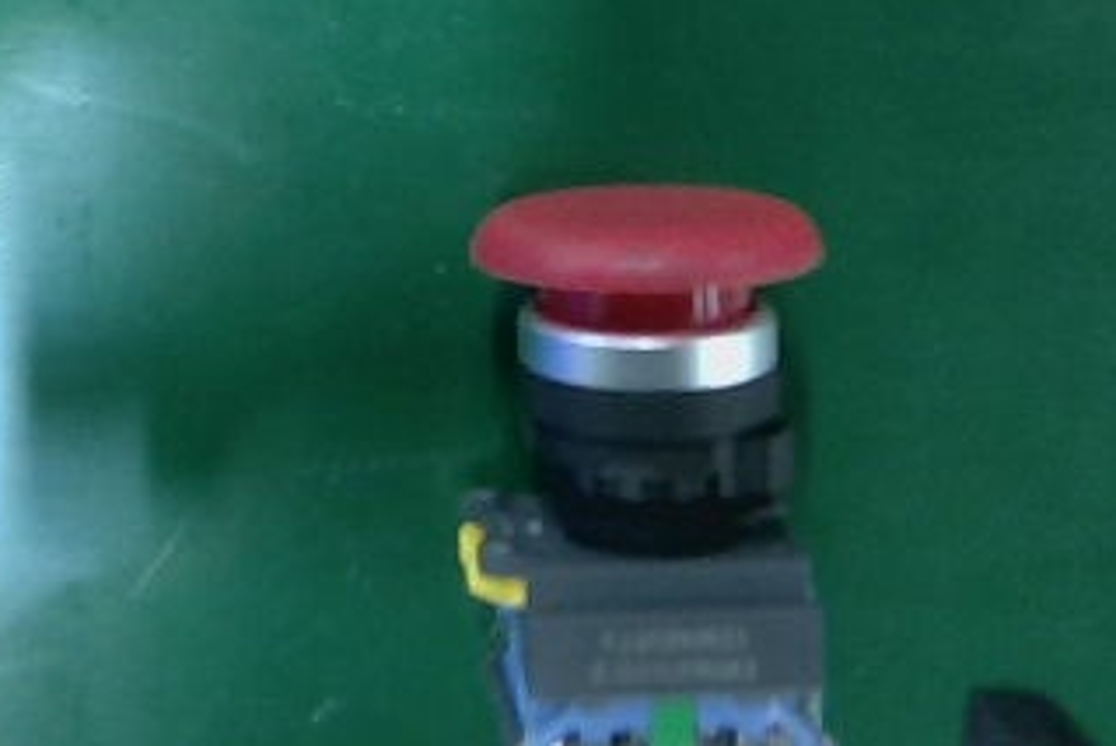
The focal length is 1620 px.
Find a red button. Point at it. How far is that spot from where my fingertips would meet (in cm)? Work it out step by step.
Where the fingertips would meet: at (481, 722), depth ≈ 16.0 cm
Red button: at (613, 257), depth ≈ 19.5 cm
Ahead = object depth − fingertip depth = 19.5 − 16.0 = 3.5 cm
Right of the fingertips ≈ 1.9 cm
Down from the fingertips ≈ -4.3 cm
Distance = √(ahead² + right² + down²) = √(3.5² + 1.9² + (-4.3)²) = 5.9 cm
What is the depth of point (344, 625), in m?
0.210
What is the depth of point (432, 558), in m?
0.210
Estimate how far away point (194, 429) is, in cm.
20.9
